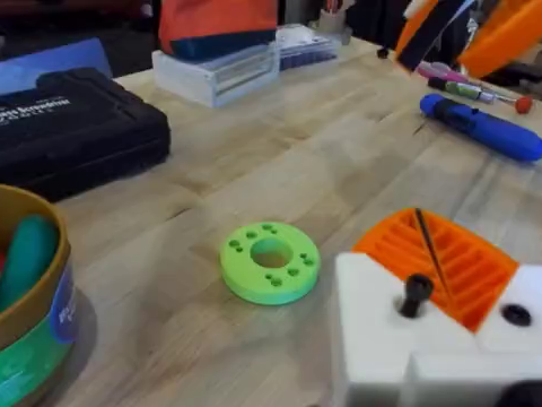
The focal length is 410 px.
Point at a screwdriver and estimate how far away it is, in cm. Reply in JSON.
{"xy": [495, 131], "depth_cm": 61.6}
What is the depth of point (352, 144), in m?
0.585
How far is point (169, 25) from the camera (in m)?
0.557
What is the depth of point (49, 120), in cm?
40.2
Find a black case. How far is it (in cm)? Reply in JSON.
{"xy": [61, 136], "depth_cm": 38.7}
